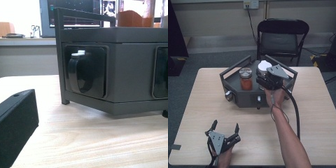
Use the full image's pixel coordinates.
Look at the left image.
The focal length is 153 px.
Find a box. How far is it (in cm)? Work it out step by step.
Pixel: (132, 70)
Opposite edges: (135, 112), (145, 28)
Size in the image = sqrt((145 - 135)^2 + (112 - 28)^2) = 85 px
Actual size: about 13.6 cm
Depth = focal length * actual size / size in the image = 153 * 13.6 / 85 = 24.5 cm
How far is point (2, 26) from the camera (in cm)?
316.6
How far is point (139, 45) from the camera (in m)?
0.232
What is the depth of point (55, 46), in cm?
154.7
